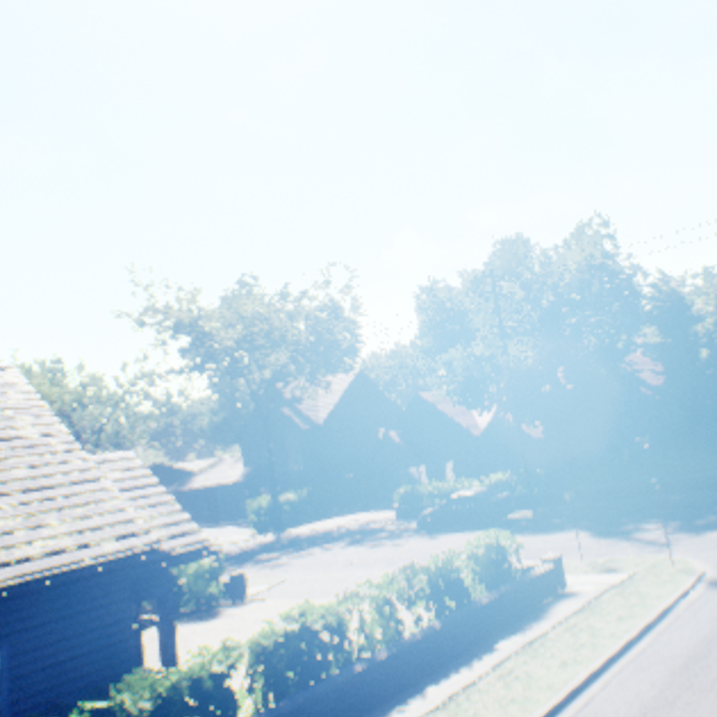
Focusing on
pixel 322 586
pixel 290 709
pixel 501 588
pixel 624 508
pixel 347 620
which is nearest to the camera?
pixel 290 709

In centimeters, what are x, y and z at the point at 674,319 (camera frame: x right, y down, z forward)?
(1586, -185, 3428)

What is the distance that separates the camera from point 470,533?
3339 centimetres

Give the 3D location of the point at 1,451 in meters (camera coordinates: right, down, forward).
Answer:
(-6.74, 1.70, 15.83)

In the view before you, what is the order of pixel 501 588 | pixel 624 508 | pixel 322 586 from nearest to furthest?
pixel 501 588
pixel 322 586
pixel 624 508

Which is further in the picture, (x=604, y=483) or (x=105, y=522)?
(x=604, y=483)

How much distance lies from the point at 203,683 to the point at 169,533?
396 centimetres

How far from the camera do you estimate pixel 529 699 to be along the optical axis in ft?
41.0

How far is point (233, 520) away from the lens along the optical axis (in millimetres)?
70481

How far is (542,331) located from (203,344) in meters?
28.6

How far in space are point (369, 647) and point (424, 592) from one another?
1.95 m

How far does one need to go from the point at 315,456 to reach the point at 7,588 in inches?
1958

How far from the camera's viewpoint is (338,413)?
64403 millimetres

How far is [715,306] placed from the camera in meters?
41.0

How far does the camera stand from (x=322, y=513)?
56749mm

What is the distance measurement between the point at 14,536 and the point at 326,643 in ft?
18.8

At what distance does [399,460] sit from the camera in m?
55.4

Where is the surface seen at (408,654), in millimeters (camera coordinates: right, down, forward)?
(1124, 5676, 14913)

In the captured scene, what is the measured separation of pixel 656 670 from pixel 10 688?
1048cm

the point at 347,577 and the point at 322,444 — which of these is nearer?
the point at 347,577

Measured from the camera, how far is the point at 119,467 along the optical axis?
1716 cm

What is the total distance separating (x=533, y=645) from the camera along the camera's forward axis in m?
15.3
